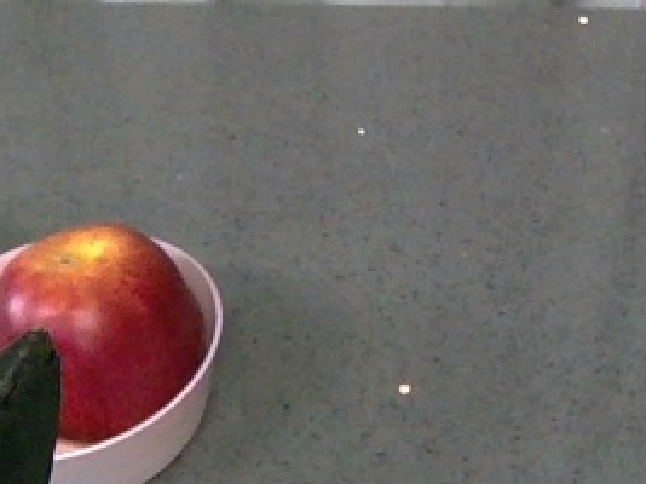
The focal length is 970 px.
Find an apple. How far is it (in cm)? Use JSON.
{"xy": [122, 318], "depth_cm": 34.2}
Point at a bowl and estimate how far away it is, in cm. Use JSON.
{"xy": [100, 470], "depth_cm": 34.2}
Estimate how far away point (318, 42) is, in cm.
67.3
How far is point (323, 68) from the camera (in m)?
0.64
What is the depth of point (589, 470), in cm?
36.9
